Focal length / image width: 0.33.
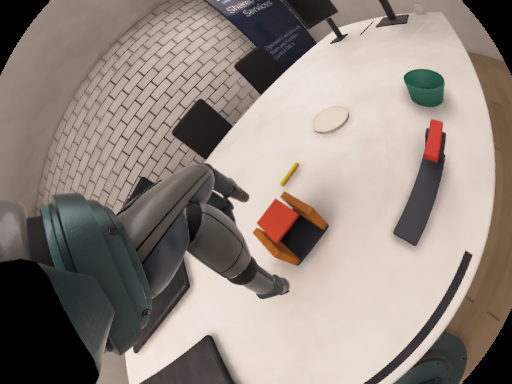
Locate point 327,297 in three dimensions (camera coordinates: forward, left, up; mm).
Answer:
(206, -108, -159)

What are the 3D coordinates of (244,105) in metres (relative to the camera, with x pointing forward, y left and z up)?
(2.221, 0.166, 1.246)

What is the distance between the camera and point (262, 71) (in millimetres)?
1624

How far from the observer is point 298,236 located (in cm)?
29.5

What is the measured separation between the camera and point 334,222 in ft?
0.880

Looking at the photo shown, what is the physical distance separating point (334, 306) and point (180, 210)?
24.9 cm

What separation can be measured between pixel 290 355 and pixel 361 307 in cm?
13.7

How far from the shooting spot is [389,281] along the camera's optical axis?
0.513 ft

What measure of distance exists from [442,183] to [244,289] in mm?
419

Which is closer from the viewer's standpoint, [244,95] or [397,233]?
[397,233]

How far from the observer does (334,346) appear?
15.0 cm

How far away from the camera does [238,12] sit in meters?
1.365

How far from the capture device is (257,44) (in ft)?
5.550

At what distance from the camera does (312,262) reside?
0.257 metres

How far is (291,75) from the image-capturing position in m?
0.849

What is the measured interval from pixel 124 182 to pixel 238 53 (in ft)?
7.879

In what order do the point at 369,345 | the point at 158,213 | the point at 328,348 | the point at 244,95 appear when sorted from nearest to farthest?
the point at 158,213 → the point at 369,345 → the point at 328,348 → the point at 244,95

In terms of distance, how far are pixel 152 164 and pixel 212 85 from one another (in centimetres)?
131.7

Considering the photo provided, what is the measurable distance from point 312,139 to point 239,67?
166.2 cm

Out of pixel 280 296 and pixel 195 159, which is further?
pixel 195 159

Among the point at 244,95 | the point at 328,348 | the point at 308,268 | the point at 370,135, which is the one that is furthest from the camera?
the point at 244,95

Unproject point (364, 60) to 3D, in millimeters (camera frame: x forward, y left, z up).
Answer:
(439, -440, 534)

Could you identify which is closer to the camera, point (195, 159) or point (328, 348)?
point (328, 348)
